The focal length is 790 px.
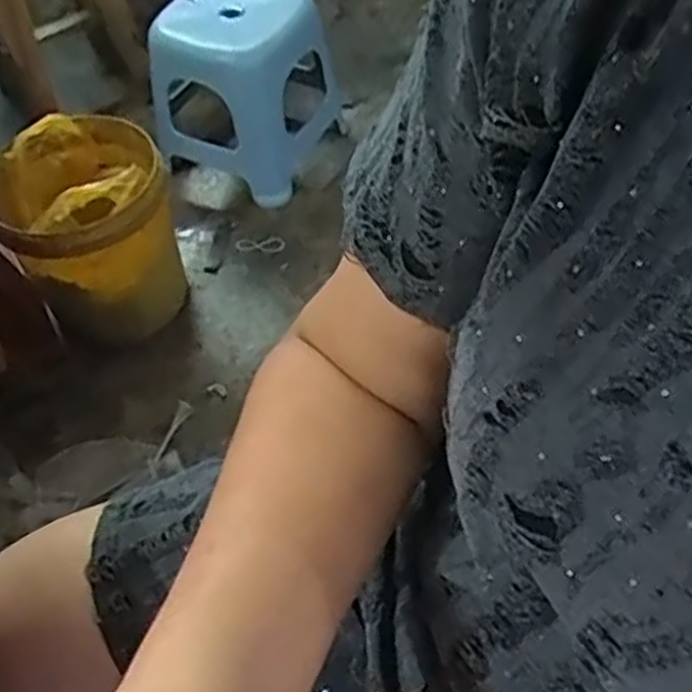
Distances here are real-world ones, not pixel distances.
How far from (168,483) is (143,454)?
28.33 inches

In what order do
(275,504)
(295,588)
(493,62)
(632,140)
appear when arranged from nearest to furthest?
(632,140) < (493,62) < (295,588) < (275,504)

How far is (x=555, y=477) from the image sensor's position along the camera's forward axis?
0.802 ft

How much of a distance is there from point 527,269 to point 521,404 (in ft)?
0.137

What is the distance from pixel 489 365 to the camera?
0.258 m

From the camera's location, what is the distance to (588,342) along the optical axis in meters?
0.235

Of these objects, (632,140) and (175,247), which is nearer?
(632,140)

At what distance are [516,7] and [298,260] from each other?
1232 millimetres

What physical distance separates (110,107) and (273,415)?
1.769 meters

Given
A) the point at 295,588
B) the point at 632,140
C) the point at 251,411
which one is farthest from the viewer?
the point at 251,411

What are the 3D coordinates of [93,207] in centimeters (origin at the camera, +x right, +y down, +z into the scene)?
(-36.3, -19.9, 112.6)

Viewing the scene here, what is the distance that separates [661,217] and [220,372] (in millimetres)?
1123

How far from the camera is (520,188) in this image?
255 millimetres

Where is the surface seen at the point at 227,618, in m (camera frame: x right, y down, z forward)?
(-0.038, 0.086, 0.247)

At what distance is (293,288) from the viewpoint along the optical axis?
1438 mm

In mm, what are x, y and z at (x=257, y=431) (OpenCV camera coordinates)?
(-39, 38, 347)

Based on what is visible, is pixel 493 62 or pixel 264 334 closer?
pixel 493 62

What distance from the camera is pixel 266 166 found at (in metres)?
1.504

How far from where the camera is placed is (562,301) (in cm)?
23.8

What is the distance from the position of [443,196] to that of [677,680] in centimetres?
17.0

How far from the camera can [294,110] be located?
5.581 feet

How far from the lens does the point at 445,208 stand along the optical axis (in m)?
0.283

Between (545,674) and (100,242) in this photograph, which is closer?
(545,674)
